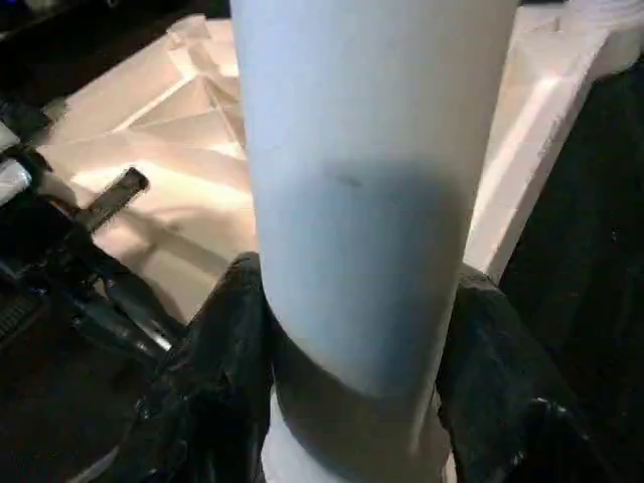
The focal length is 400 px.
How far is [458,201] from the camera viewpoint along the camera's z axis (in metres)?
0.060

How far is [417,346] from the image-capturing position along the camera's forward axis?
7.5cm

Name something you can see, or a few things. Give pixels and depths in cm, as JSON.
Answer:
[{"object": "tube", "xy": [372, 200], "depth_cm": 5.7}]

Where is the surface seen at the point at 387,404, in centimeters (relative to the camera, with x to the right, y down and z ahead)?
(1.3, 3.2, 8.1)

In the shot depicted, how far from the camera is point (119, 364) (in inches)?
8.97

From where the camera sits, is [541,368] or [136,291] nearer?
[541,368]

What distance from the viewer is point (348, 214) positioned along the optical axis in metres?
0.058

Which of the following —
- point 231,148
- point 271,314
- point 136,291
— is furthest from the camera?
point 231,148

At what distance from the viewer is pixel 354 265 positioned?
0.204 ft

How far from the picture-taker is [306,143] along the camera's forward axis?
5.4cm

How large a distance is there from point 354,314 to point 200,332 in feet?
0.089

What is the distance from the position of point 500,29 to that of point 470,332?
0.053 m

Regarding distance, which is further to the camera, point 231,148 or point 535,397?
point 231,148

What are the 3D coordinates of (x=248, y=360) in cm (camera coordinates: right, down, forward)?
(-1.3, 2.0, 6.8)

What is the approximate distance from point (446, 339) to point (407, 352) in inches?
0.57

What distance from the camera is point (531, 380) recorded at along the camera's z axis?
0.064 m

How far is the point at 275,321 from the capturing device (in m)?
0.078

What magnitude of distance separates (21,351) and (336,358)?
0.904 ft
